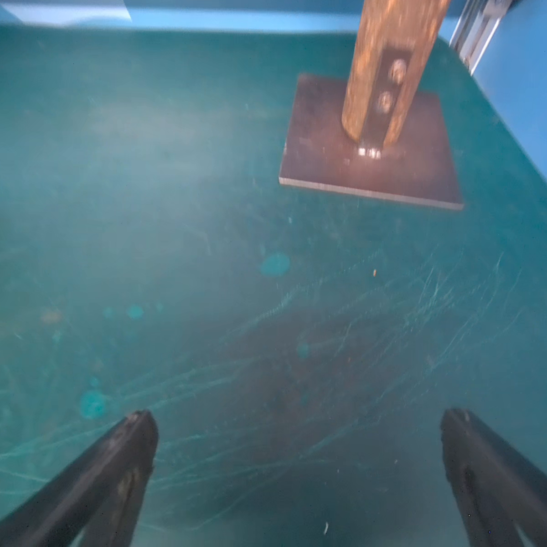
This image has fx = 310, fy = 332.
> From this vantage point, how far off is the metal plate seen at column 411, row 175?
a. 5.5 cm b. 15.3 cm c. 9.2 cm d. 25.6 cm
d. 25.6 cm
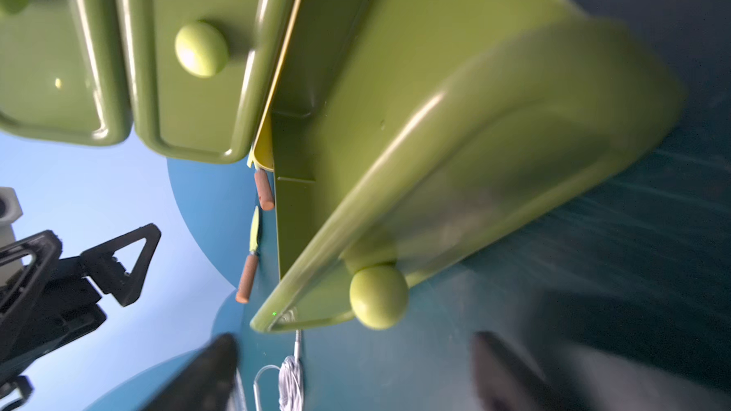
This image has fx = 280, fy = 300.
> From this vantage point, how far off is the round pale knob seen at column 200, row 42?
a. 13.4 cm b. 23.3 cm
a. 13.4 cm
